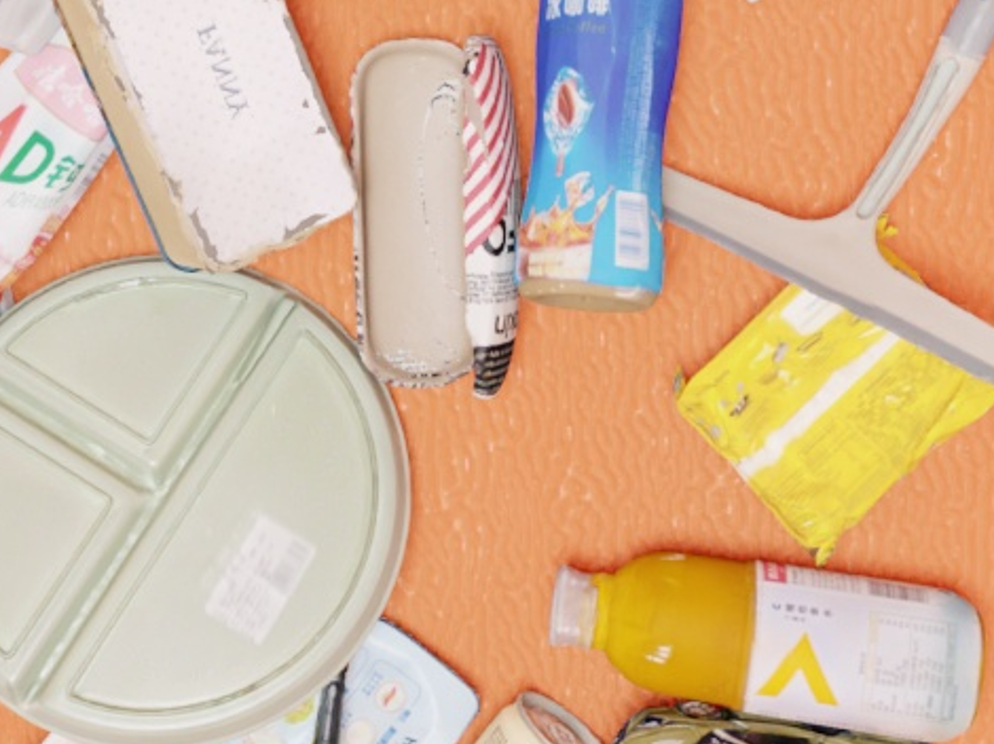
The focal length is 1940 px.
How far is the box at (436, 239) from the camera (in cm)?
87.6
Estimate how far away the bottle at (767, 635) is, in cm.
87.2
